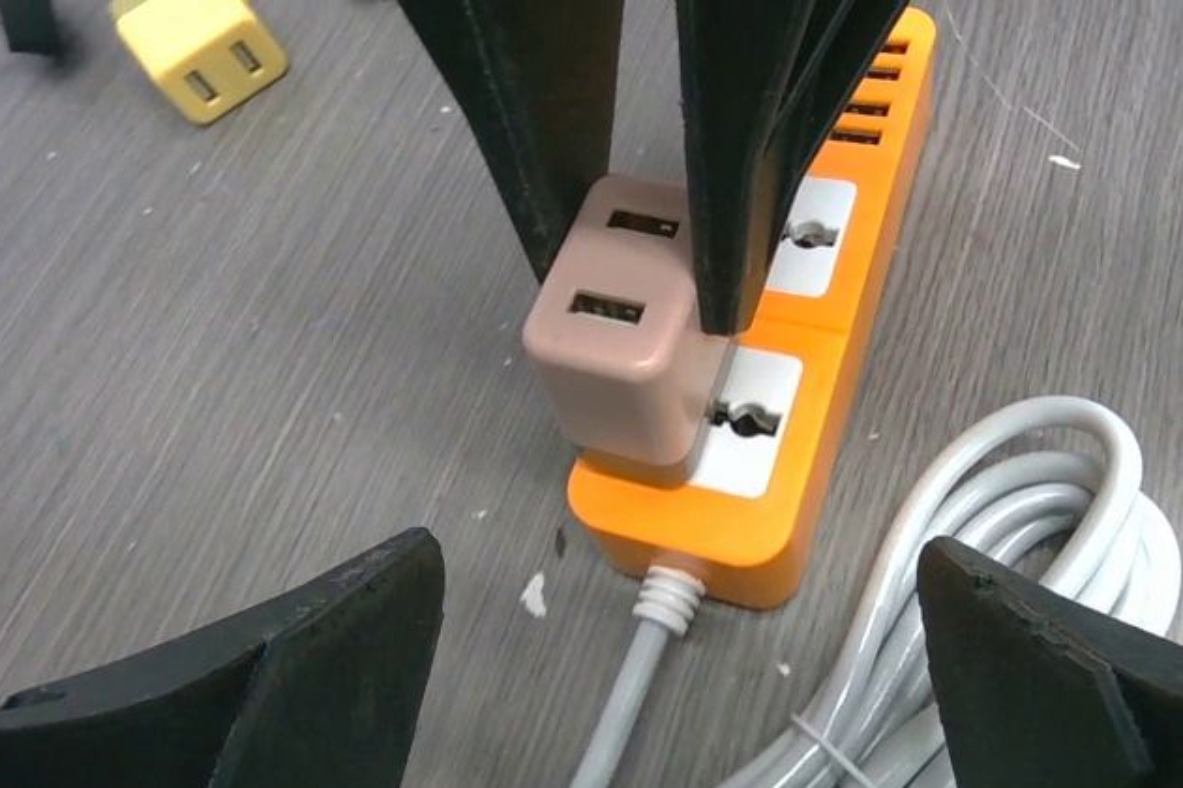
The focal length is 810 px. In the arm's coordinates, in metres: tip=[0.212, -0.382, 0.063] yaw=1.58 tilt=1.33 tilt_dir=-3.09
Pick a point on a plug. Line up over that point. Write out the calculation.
Plug: pixel (630, 364)
Where the gripper would land: (698, 584)
Gap right in the image ≈ -0.002 m
Gap up in the image ≈ 0.019 m
Image right, in the arm's axes = (cos(yaw), sin(yaw)) = (cos(1.58), sin(1.58)) = (-0.009, 1.000)
Image up, in the arm's axes = (-sin(yaw), cos(yaw)) = (-1.000, -0.009)
Move = gap right × image right + gap up × image up = -0.002 × (-0.009, 1.000) + 0.019 × (-1.000, -0.009) = (-0.019, -0.002) m
Target = tip + move = (0.212, -0.382) + (-0.019, -0.002) = (0.193, -0.384) m
Distance to move = √((-0.019)² + (-0.002)²) = 0.019 m
Lined up already (within 0.02 m)? 0.019 < 0.02, so yes
